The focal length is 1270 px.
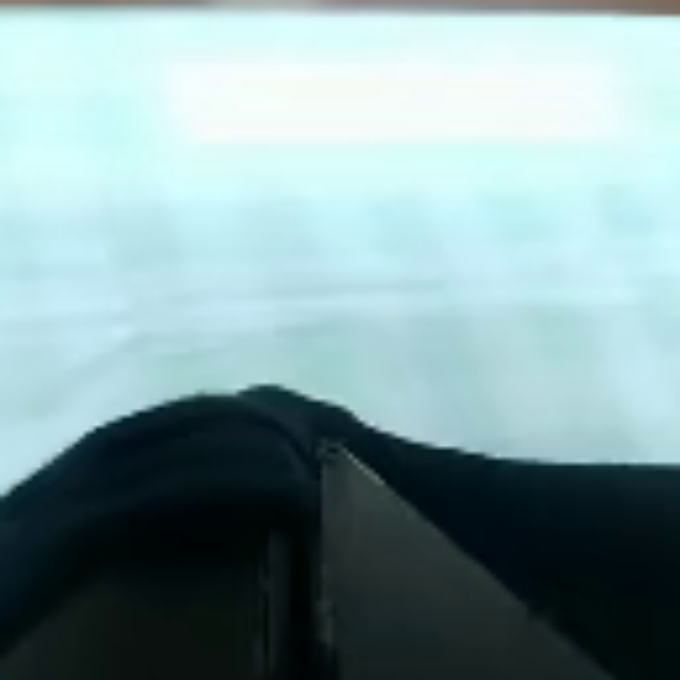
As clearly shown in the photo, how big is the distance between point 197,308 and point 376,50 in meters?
0.236

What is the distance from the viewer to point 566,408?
703 mm

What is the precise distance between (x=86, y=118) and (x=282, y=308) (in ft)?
0.502

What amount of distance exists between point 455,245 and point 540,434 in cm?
12.2

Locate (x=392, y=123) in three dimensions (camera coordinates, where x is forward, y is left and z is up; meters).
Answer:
(0.765, -0.032, 0.131)

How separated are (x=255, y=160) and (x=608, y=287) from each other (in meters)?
0.223

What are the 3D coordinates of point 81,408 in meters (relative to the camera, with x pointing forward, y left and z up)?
(0.604, 0.123, -0.033)

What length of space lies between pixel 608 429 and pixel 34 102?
364 mm

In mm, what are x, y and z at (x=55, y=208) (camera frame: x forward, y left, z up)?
(656, 148, 69)

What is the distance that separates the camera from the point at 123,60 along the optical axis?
72.1 centimetres

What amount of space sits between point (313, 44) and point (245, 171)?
11.6 centimetres

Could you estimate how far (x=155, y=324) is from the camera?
64.1 centimetres

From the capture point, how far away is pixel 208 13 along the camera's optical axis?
755 millimetres

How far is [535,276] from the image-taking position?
74.2 centimetres

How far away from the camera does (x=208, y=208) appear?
2.259 ft

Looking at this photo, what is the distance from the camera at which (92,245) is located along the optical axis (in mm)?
652

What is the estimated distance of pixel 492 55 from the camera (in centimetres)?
82.3

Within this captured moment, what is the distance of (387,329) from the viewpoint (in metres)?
0.689
